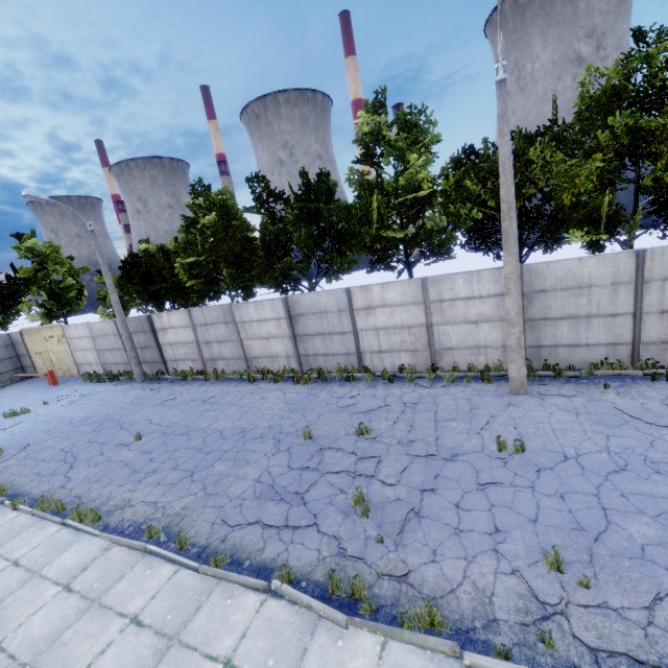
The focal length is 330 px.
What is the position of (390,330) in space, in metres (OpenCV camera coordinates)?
(2.26, -0.15, 13.30)

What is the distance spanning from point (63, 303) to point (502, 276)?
108 feet

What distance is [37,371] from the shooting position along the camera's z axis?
25828 millimetres

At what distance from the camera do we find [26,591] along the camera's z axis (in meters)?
6.38

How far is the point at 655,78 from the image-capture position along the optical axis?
11195 mm

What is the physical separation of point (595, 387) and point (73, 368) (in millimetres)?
29569

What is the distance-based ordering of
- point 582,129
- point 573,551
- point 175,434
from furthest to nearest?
point 582,129, point 175,434, point 573,551

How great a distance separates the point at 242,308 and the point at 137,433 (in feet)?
21.9

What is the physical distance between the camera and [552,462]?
7.19 m

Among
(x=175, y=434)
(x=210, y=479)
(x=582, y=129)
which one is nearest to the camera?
(x=210, y=479)

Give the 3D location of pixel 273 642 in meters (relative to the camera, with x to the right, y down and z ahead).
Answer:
(-0.85, 4.38, 4.74)

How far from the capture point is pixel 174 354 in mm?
18859

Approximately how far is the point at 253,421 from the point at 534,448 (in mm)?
8533

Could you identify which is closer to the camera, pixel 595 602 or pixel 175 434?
pixel 595 602

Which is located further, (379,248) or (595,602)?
(379,248)

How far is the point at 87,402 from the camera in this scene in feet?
57.2

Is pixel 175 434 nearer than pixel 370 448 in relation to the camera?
No

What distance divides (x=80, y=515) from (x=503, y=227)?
13.0 metres

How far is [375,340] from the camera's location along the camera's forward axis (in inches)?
539

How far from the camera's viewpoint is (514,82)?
63.8 m

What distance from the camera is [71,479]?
10109 mm

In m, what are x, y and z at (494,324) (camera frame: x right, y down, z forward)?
(5.61, -0.35, 11.70)

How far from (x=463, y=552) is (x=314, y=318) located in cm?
1042
